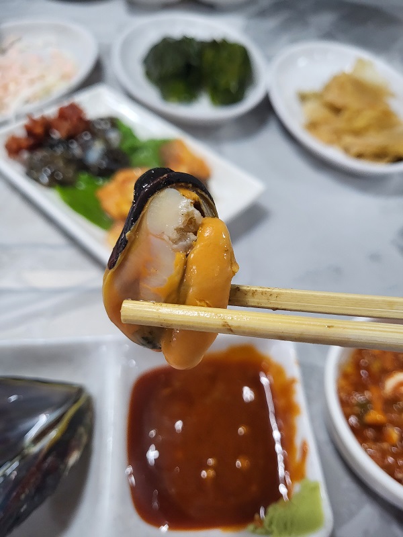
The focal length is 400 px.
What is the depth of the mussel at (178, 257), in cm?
12.4
